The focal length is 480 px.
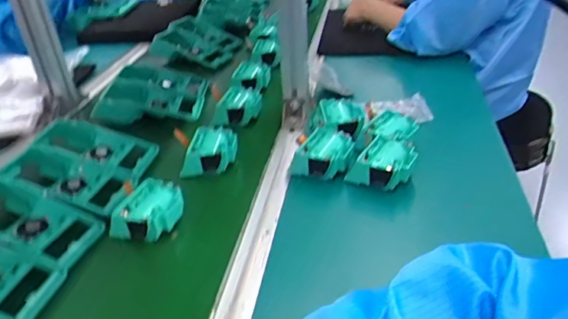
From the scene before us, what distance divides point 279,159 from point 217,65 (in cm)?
43.1

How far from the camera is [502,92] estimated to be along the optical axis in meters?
1.046

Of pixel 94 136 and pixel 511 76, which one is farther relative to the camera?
pixel 511 76

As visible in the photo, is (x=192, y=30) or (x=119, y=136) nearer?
(x=119, y=136)

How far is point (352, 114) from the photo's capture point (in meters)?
0.722

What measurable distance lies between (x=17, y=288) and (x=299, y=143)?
0.383 metres

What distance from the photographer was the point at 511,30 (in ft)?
3.167

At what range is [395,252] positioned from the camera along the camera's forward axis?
99.7 cm

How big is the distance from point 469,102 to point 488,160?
0.160 m

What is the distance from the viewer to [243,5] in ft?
4.657

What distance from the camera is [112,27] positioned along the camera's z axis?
1.312 metres

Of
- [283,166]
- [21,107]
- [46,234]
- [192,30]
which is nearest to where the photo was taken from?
[46,234]

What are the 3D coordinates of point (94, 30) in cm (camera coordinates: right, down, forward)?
(-51.3, -34.8, 129.4)

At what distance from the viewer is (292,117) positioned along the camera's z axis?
0.793m

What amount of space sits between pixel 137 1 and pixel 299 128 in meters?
0.942

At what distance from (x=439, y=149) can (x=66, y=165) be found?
2.560ft

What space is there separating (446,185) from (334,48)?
0.409 meters

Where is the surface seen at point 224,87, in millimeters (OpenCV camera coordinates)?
(-133, -162, 1074)

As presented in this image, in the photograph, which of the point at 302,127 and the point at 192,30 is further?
the point at 192,30

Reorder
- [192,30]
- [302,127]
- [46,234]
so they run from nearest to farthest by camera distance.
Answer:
1. [46,234]
2. [302,127]
3. [192,30]

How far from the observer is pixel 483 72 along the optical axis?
1014mm

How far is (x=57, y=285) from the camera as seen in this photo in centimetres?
52.0

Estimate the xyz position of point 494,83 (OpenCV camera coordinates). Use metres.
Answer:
(0.452, -0.163, 1.030)
